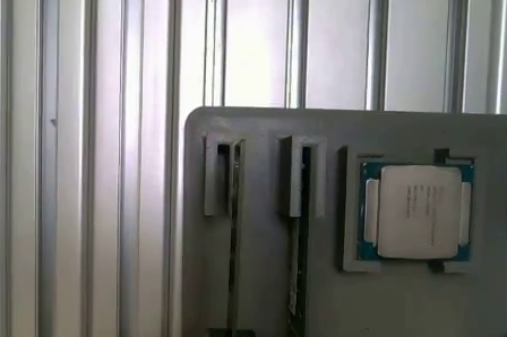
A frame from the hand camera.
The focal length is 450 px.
> Scanning this image right to left, as in Arabic, would you reach the silver processor chip at x=419, y=206 after or before the centre?
1) before
2) after
1
> Compared with panning left, does panning the camera right carry more or less chance of the silver processor chip at x=419, y=206 blocking the middle of the view?
1) less
2) more
2
